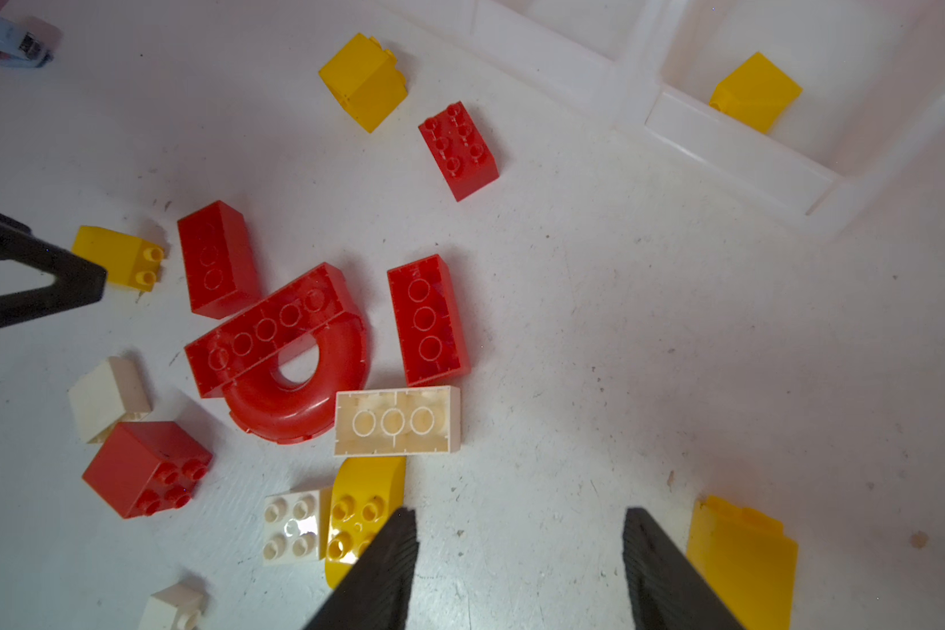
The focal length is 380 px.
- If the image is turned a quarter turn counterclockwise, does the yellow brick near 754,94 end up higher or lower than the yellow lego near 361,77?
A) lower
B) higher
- B) higher
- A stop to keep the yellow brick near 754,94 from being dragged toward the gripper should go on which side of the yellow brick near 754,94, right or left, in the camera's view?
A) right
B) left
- B) left
